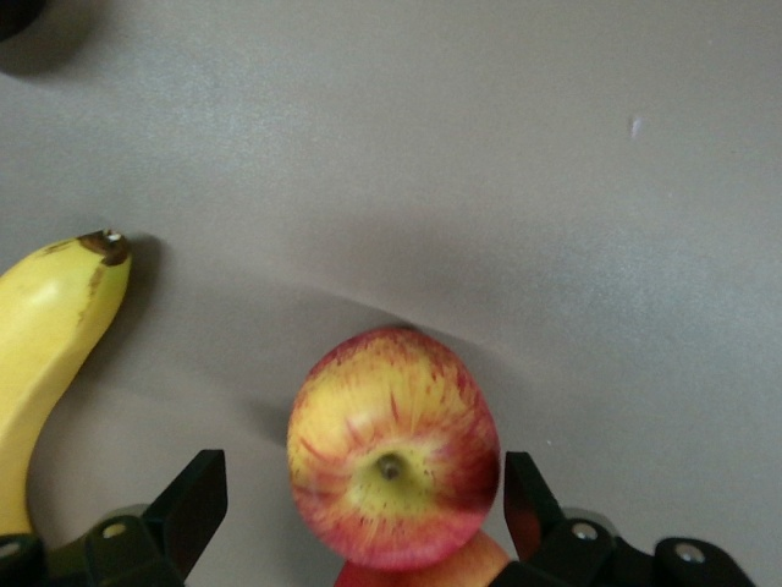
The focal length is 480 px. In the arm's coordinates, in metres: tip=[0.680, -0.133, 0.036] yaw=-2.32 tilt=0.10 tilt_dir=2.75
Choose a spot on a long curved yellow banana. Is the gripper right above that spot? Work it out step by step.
Long curved yellow banana: pixel (43, 355)
Going straight down, the gripper lands at: (365, 477)
Error right in the picture ≈ -0.107 m
Error up in the picture ≈ 0.045 m
Picture right, in the arm's axes = (cos(yaw), sin(yaw)) = (cos(-2.32), sin(-2.32)) = (-0.681, -0.732)
Picture up, in the arm's axes = (-sin(yaw), cos(yaw)) = (0.732, -0.681)
Move = error right × picture right + error up × picture up = -0.107 × (-0.681, -0.732) + 0.045 × (0.732, -0.681) = (0.106, 0.048) m
Goal = tip + move = (0.680, -0.133) + (0.106, 0.048) = (0.786, -0.085) m
Distance to move = √(0.106² + 0.048²) = 0.116 m
Lined up (within 0.02 m)? 0.116 ≥ 0.02, so no
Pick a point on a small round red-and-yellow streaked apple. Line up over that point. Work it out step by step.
Small round red-and-yellow streaked apple: pixel (394, 462)
Going straight down, the gripper lands at: (365, 477)
Error right in the picture ≈ 0.010 m
Error up in the picture ≈ 0.017 m
Picture right, in the arm's axes = (cos(yaw), sin(yaw)) = (cos(-2.32), sin(-2.32)) = (-0.681, -0.732)
Picture up, in the arm's axes = (-sin(yaw), cos(yaw)) = (0.732, -0.681)
Move = error right × picture right + error up × picture up = 0.010 × (-0.681, -0.732) + 0.017 × (0.732, -0.681) = (0.006, -0.019) m
Goal = tip + move = (0.680, -0.133) + (0.006, -0.019) = (0.686, -0.152) m
Distance to move = √(0.006² + (-0.019)²) = 0.01992 m
Lined up before moving (within 0.02 m)? 0.01992 < 0.02, so yes
